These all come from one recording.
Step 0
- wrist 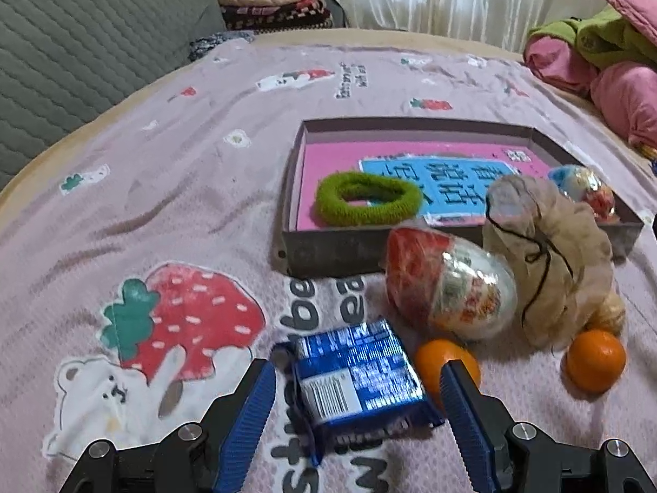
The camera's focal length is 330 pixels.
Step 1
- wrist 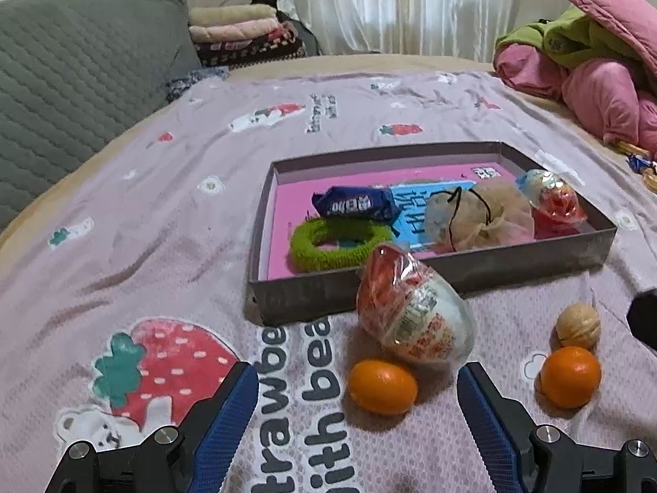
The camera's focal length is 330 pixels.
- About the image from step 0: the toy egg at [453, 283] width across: 5.1 centimetres
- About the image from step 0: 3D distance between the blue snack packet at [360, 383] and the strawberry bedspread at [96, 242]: 26.1 centimetres
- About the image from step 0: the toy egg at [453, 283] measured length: 7.3 centimetres
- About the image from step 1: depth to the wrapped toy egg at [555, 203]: 25.0 centimetres
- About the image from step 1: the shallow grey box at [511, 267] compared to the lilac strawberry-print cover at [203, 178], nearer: The shallow grey box
